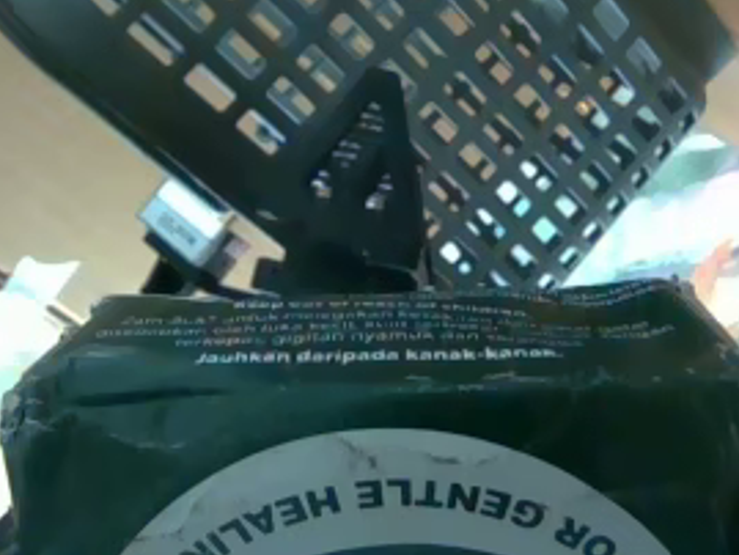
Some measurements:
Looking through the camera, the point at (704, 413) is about 7.0 centimetres away.
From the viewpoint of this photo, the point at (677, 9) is 51.3 centimetres away.
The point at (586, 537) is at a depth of 7.1 centimetres.
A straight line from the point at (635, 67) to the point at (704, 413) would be 48.7 centimetres long.
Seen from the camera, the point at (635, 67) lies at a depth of 52.0 centimetres.
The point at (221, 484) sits 7.0 centimetres from the camera.
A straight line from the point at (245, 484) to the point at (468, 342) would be 2.1 centimetres long.
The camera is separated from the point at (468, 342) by 7.5 centimetres.
